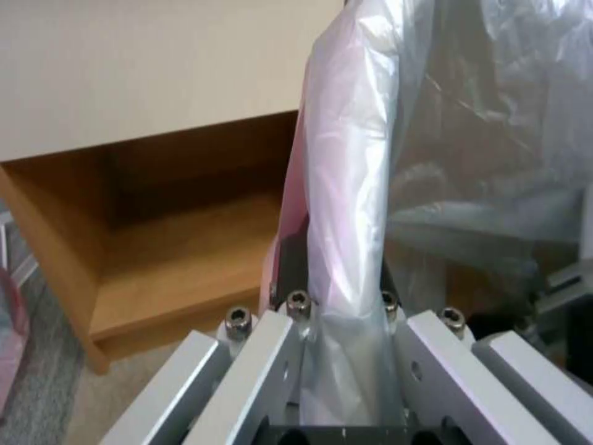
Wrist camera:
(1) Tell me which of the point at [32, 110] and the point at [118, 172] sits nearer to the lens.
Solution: Between the point at [32, 110] and the point at [118, 172], the one closer to the camera is the point at [32, 110].
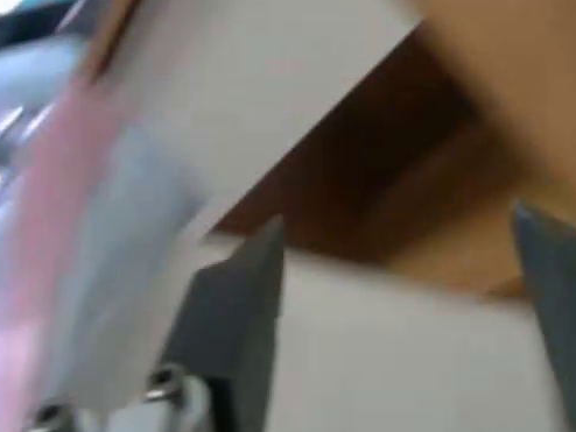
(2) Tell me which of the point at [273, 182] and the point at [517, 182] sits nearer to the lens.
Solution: Between the point at [273, 182] and the point at [517, 182], the one closer to the camera is the point at [517, 182].
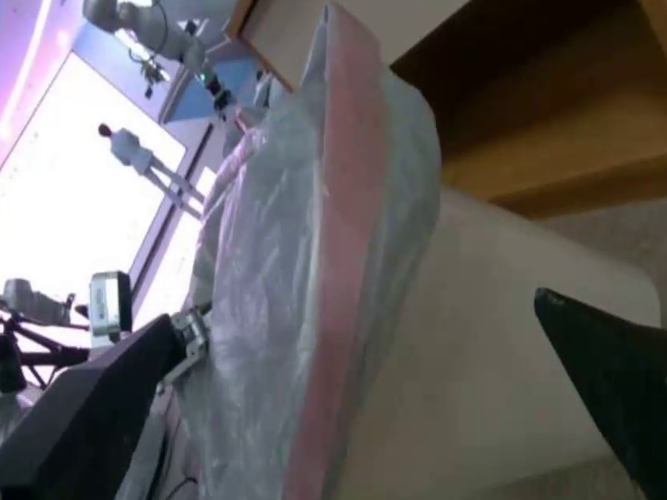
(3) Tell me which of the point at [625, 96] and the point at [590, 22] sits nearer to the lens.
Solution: Between the point at [625, 96] and the point at [590, 22], the one closer to the camera is the point at [625, 96].
